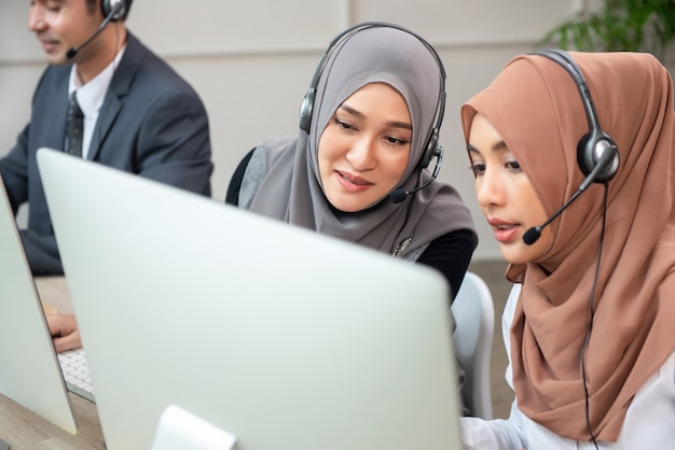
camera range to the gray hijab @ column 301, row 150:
7 ft
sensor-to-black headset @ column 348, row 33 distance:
7 ft
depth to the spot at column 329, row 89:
6 ft
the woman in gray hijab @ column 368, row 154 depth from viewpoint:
6 ft
